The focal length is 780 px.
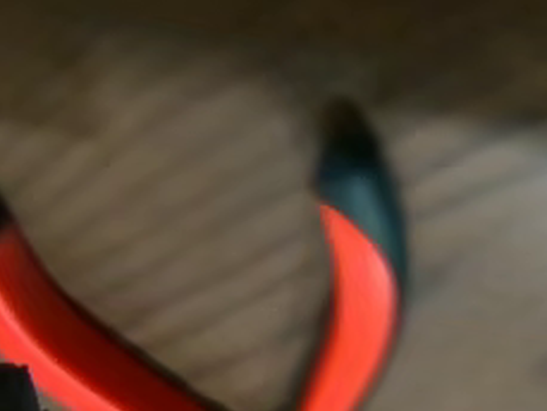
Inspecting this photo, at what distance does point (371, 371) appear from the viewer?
13.8cm

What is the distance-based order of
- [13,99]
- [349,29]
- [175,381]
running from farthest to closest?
[175,381] > [13,99] > [349,29]

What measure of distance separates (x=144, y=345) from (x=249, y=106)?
0.193ft

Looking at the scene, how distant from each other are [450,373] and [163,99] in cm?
7.4

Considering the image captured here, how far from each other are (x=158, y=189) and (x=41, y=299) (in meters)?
0.03

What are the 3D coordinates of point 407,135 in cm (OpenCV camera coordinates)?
(2.2, -1.2, 12.6)

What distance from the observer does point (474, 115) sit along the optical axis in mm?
121

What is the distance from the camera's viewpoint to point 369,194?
0.12 meters

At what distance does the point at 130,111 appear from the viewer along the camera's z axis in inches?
5.37

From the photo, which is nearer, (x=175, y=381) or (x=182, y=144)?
(x=182, y=144)

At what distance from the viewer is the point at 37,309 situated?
0.512 ft

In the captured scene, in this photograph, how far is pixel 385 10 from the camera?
0.12 meters

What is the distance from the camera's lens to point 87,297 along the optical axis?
16.1cm

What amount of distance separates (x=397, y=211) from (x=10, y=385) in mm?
61

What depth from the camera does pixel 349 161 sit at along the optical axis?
0.13 meters

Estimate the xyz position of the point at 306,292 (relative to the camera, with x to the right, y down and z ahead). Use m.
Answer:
(0.007, 0.016, 0.147)

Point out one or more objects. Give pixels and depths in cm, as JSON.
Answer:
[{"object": "pliers", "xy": [357, 330], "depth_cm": 13.4}]

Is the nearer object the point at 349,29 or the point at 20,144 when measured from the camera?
the point at 349,29
